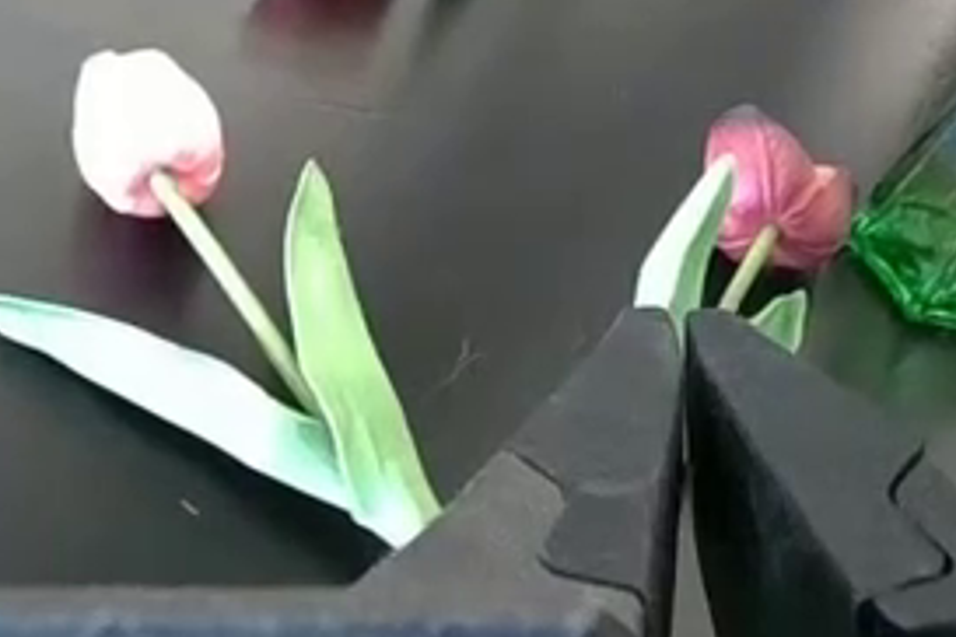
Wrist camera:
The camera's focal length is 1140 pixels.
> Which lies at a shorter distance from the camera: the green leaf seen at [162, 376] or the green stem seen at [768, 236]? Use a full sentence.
In the comparison between the green leaf seen at [162, 376] and the green stem seen at [768, 236], the closer to the camera is the green leaf.
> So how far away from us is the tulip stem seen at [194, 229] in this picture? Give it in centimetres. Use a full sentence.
Along the camera's viewing axis, the tulip stem seen at [194, 229] is 25.0cm out.
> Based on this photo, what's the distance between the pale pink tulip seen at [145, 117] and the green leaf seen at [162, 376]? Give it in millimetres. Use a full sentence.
The distance of the pale pink tulip seen at [145, 117] from the green leaf seen at [162, 376] is about 63mm.
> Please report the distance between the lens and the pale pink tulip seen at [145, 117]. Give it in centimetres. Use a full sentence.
From the viewpoint of this photo, the pale pink tulip seen at [145, 117] is 25.4cm away.
